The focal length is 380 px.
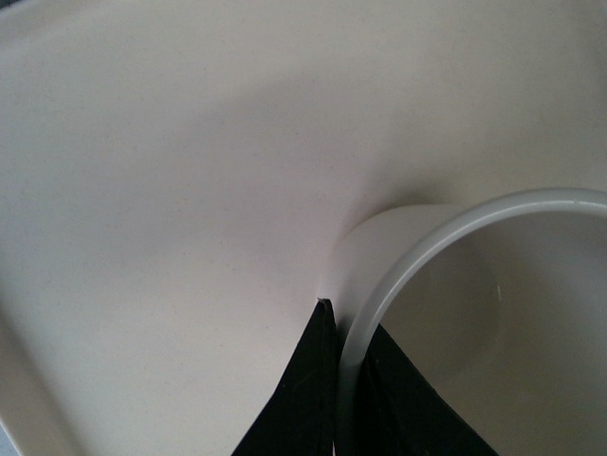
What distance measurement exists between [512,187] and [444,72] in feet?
0.19

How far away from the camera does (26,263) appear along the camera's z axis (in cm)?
15.6

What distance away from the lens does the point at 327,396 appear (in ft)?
0.22

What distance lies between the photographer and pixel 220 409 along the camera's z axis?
0.536 feet

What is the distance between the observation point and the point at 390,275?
0.07 metres

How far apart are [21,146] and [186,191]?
69 millimetres

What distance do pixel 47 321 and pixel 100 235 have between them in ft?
0.14

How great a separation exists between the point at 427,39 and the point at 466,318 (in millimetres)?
120

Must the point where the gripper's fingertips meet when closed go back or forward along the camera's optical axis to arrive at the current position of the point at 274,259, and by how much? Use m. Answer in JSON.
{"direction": "forward", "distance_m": 0.060}

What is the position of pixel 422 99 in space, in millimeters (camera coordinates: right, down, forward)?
(51, -58, 162)

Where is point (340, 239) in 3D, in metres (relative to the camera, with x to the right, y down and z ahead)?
(0.016, 0.003, 0.162)

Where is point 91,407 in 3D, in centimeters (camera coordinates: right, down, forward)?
(-9.0, 7.4, 16.0)

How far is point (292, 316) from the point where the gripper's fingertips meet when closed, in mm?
64

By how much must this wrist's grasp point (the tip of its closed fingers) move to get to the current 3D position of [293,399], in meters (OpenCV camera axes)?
(-0.010, 0.007, -0.037)

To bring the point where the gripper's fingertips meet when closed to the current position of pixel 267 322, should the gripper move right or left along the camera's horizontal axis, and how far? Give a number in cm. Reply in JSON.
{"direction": "left", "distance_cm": 2.4}

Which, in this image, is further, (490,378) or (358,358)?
(490,378)

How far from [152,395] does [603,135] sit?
22.9 cm

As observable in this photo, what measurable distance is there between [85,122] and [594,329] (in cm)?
19.9

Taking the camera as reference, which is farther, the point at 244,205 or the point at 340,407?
the point at 244,205

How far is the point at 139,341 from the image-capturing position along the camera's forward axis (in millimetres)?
160

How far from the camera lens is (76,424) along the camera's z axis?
0.525 ft

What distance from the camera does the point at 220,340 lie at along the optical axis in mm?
162

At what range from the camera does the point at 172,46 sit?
155 millimetres

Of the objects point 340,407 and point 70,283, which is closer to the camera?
point 340,407

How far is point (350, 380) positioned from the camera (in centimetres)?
7.7
